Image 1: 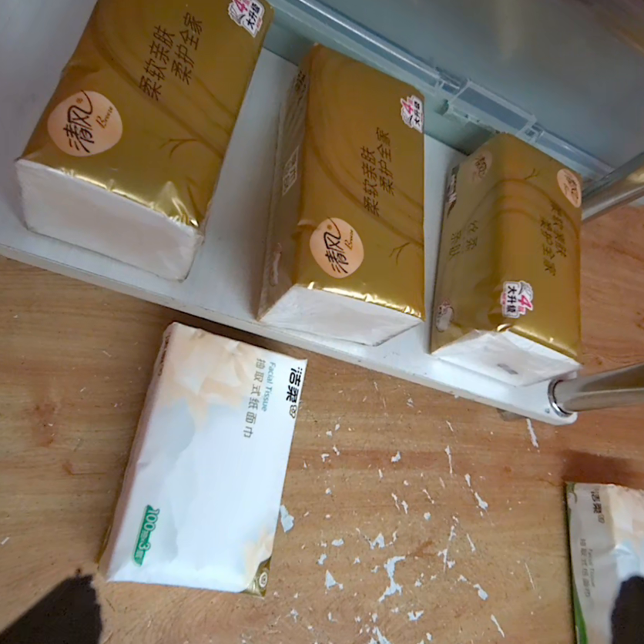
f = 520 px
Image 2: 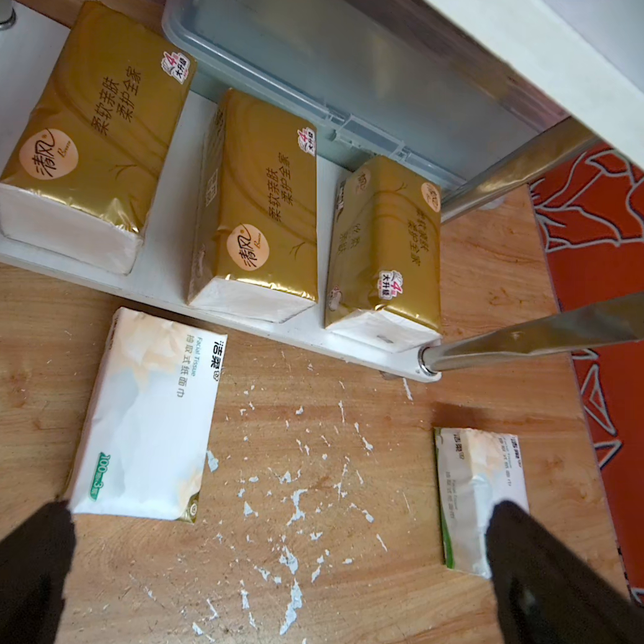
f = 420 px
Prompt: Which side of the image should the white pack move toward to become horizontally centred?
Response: Right.

